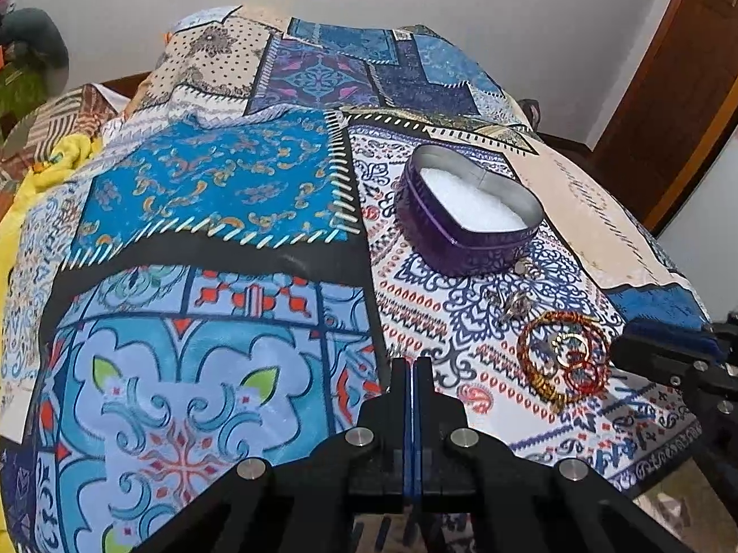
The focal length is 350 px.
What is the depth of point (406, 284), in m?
0.199
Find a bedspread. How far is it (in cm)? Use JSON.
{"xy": [212, 295], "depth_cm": 14.2}
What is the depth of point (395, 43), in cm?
67.4
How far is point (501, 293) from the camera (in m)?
0.206
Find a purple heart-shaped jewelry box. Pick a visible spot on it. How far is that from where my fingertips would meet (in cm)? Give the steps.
Where the fingertips would meet: at (412, 371), depth ≈ 13.1 cm
Purple heart-shaped jewelry box: at (447, 246), depth ≈ 18.7 cm
Forward = object depth − fingertip depth = 18.7 − 13.1 = 5.6 cm
Right of the fingertips ≈ 1.9 cm
Down from the fingertips ≈ -5.3 cm
Total distance = √(forward² + right² + down²) = √(5.6² + 1.9² + (-5.3)²) = 7.9 cm
